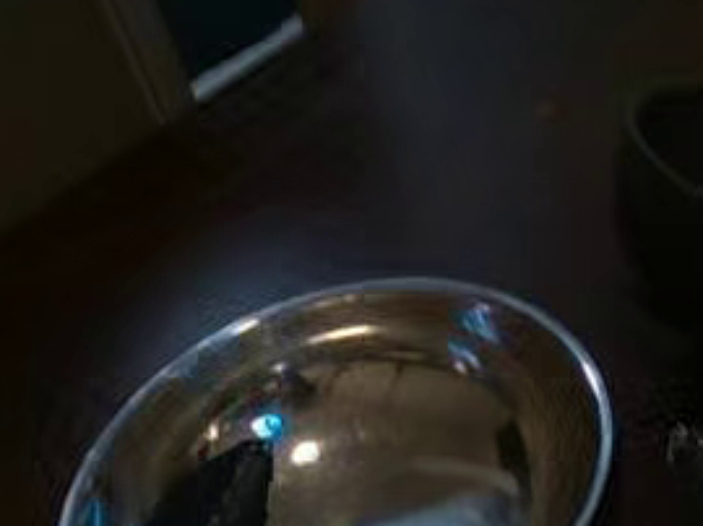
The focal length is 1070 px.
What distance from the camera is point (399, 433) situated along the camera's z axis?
0.333 meters

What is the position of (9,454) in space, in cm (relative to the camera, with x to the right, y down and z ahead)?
(-14.0, 7.9, 43.6)

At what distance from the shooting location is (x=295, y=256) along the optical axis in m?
0.494

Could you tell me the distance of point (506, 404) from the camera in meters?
0.321

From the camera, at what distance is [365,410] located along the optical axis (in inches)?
13.39

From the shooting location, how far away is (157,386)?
0.339 m

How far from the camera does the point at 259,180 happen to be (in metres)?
0.565

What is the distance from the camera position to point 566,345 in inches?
12.12

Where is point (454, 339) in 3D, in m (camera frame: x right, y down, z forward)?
(0.033, 0.025, 0.338)

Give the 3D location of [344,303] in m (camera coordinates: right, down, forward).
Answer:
(-0.002, 0.014, 0.355)

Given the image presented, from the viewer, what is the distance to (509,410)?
31.9 centimetres

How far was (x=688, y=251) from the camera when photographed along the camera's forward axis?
320 mm
